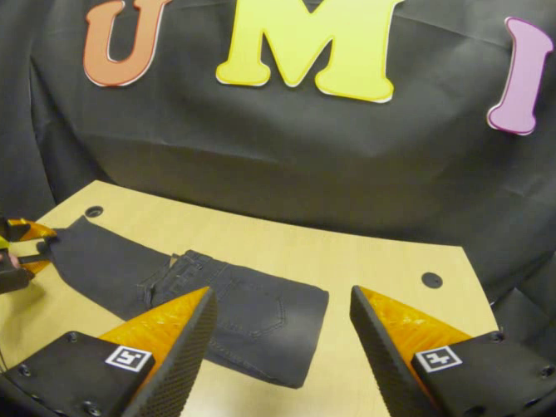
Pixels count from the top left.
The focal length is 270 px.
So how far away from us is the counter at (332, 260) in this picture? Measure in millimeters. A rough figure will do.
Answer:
520
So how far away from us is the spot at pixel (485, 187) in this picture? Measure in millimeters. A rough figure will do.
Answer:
483
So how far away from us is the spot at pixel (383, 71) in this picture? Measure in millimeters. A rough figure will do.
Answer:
399
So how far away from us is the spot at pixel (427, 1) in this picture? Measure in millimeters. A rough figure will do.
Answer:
300
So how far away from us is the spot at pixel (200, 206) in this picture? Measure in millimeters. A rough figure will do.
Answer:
641
